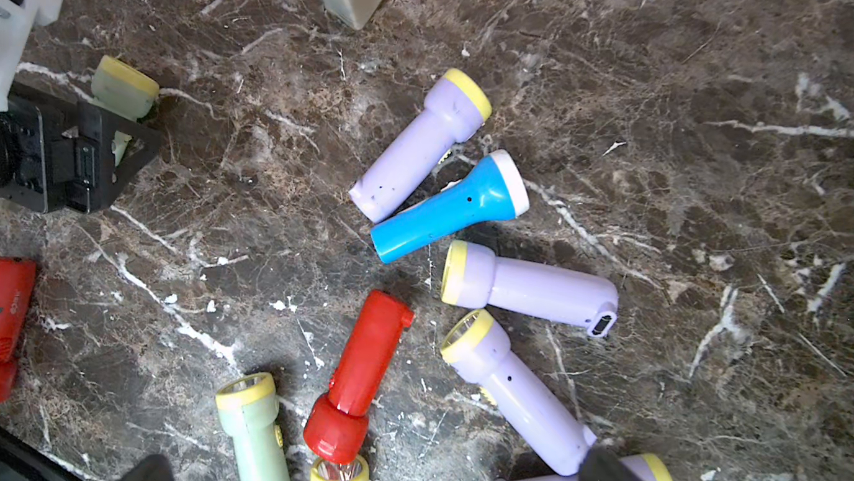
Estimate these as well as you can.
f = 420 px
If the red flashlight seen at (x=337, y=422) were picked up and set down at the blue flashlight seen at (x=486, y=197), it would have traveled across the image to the right.
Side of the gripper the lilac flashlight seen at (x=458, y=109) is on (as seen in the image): right
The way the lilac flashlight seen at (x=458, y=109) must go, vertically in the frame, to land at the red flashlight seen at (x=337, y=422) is down.
